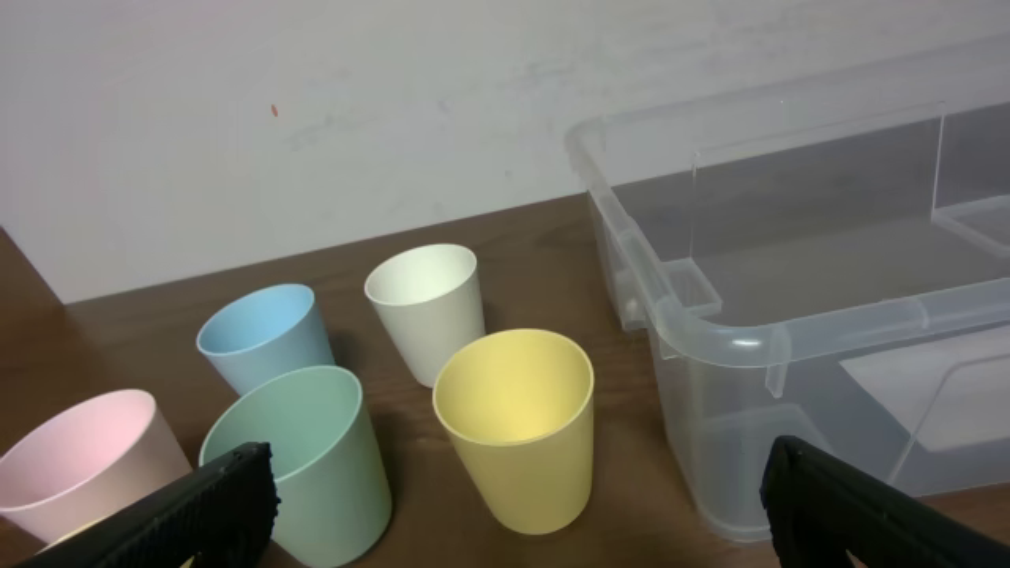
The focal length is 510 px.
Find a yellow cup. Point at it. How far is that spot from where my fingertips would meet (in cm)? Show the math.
Where the fingertips would meet: at (503, 466), depth ≈ 9.5 cm
Yellow cup: at (513, 387), depth ≈ 28.2 cm
Ahead = object depth - fingertip depth = 28.2 - 9.5 = 18.7 cm
Right of the fingertips ≈ 0.4 cm
Down from the fingertips ≈ 2.2 cm
Total distance = √(ahead² + right² + down²) = √(18.7² + 0.4² + 2.2²) = 18.8 cm
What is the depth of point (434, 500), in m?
0.29
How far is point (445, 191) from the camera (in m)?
0.59
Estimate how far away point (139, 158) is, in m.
0.55
